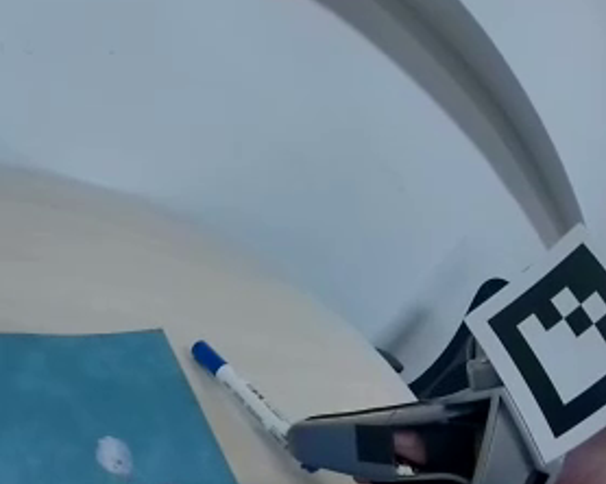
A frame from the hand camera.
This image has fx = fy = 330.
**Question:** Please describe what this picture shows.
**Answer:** A gripper device reaches toward a blue-capped marker lying on a light wooden table beside a blue-green sheet, with a pale wall behind and a black-and-white fiducial marker at the right.

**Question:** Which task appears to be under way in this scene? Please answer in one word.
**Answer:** Grasping

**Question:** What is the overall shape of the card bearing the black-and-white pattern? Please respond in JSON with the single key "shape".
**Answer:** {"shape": "square"}

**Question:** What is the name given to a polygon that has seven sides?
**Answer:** A heptagon

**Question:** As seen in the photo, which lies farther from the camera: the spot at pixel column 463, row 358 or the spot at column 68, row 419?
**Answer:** The spot at pixel column 463, row 358.

